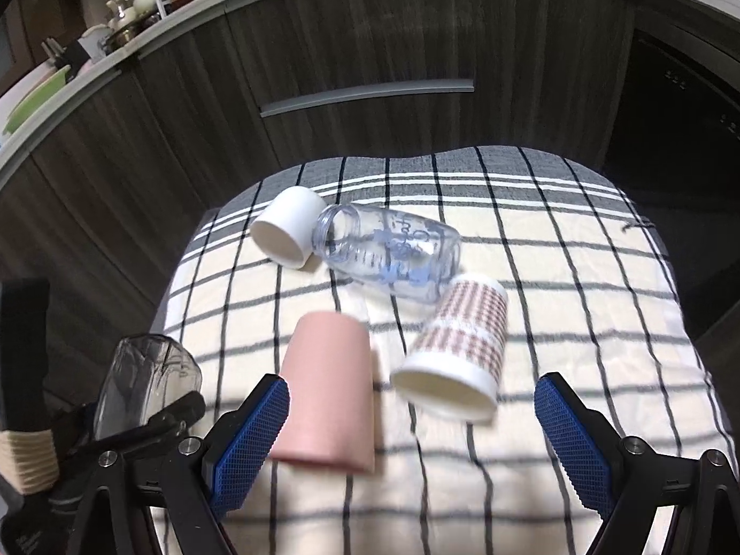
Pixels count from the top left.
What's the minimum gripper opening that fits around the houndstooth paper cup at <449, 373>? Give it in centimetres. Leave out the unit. 6
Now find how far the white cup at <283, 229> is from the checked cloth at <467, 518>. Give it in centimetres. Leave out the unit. 28
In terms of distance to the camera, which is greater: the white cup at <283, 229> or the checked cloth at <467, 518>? white cup
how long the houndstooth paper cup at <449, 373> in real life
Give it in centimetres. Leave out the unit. 10
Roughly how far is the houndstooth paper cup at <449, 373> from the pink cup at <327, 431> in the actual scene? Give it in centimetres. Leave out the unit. 8
